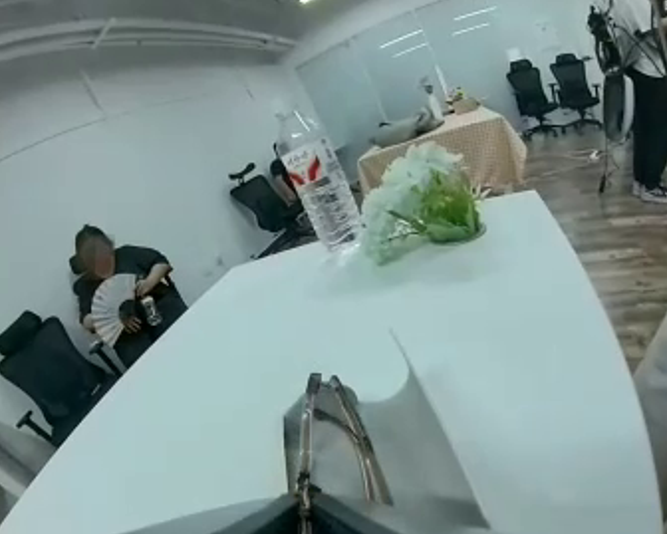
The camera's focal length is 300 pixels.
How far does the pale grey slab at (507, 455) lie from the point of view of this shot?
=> 0.4 ft
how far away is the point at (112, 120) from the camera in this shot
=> 7.8 ft
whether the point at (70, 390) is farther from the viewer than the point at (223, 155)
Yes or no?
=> No
